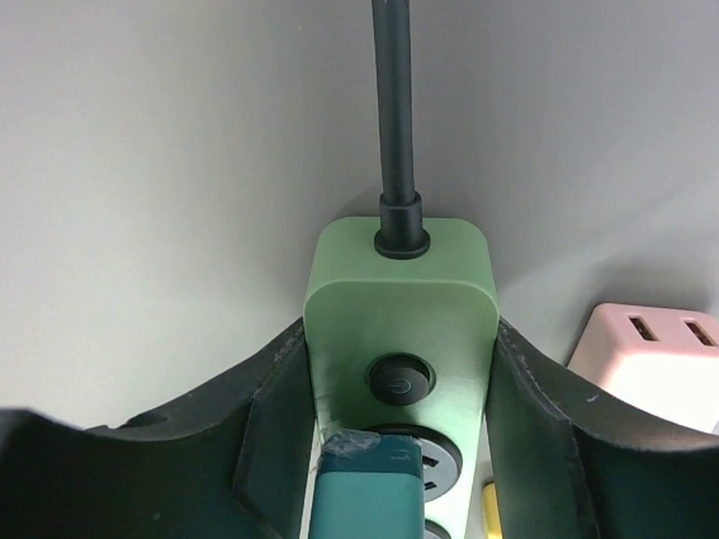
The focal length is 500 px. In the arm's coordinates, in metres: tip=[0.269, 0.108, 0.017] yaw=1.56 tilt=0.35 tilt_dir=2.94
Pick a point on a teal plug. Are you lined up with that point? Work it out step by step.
Teal plug: pixel (365, 504)
Going straight down, the gripper lands at: (400, 327)
Offset right in the picture ≈ -0.011 m
Offset up in the picture ≈ -0.010 m
Picture right, in the arm's axes = (cos(yaw), sin(yaw)) = (cos(1.56), sin(1.56)) = (0.011, 1.000)
Picture up, in the arm's axes = (-sin(yaw), cos(yaw)) = (-1.000, 0.011)
Move = offset right × picture right + offset up × picture up = -0.011 × (0.011, 1.000) + (-0.010) × (-1.000, 0.011) = (0.010, -0.011) m
Goal = tip + move = (0.269, 0.108) + (0.010, -0.011) = (0.279, 0.097) m
Distance to move = √(0.010² + (-0.011)²) = 0.015 m
Lined up (within 0.02 m)? 0.015 < 0.02, so yes
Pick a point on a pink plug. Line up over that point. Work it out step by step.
Pink plug: pixel (657, 364)
Going straight down, the gripper lands at: (400, 327)
Offset right in the picture ≈ 0.069 m
Offset up in the picture ≈ 0.000 m
Picture right, in the arm's axes = (cos(yaw), sin(yaw)) = (cos(1.56), sin(1.56)) = (0.011, 1.000)
Picture up, in the arm's axes = (-sin(yaw), cos(yaw)) = (-1.000, 0.011)
Move = offset right × picture right + offset up × picture up = 0.069 × (0.011, 1.000) + 0.000 × (-1.000, 0.011) = (0.001, 0.069) m
Goal = tip + move = (0.269, 0.108) + (0.001, 0.069) = (0.270, 0.177) m
Distance to move = √(0.001² + 0.069²) = 0.069 m
Lined up before moving (within 0.02 m)? 0.069 ≥ 0.02, so no
